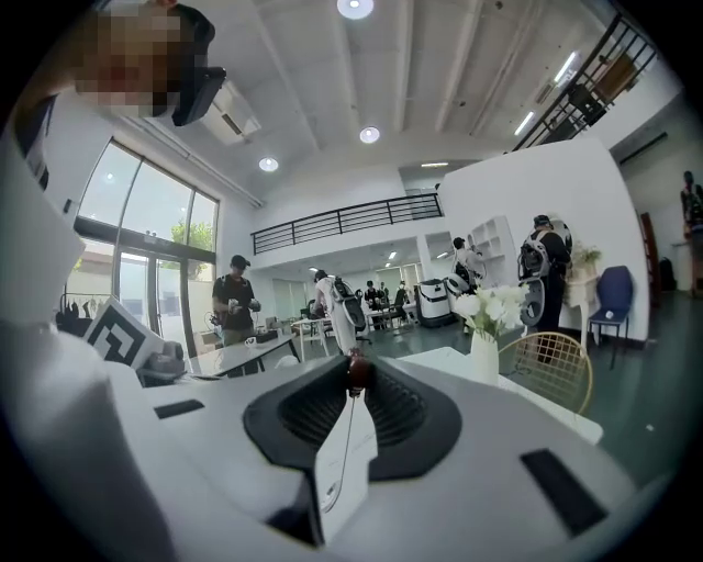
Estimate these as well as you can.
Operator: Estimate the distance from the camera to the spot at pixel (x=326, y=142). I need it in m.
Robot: 4.72 m.
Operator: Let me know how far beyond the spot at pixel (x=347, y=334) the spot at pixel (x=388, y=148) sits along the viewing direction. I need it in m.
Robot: 2.45 m.
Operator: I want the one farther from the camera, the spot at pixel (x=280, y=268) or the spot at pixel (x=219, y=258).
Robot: The spot at pixel (x=280, y=268).
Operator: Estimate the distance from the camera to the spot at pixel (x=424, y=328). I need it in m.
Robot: 3.65 m.
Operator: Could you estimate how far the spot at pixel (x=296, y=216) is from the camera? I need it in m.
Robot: 5.11 m.
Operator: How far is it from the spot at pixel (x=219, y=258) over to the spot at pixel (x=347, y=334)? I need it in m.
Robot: 4.25 m.
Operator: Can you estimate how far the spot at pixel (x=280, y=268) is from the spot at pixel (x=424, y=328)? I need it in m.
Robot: 4.92 m.
